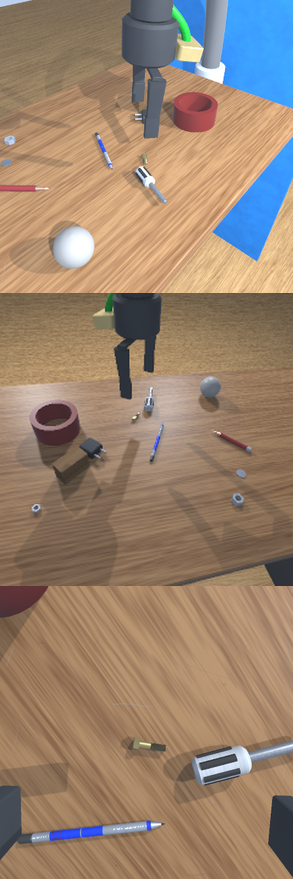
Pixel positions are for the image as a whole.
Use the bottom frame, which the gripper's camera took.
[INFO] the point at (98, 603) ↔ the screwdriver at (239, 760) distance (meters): 0.155
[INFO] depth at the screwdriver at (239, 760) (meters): 0.202
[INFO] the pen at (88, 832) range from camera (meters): 0.235
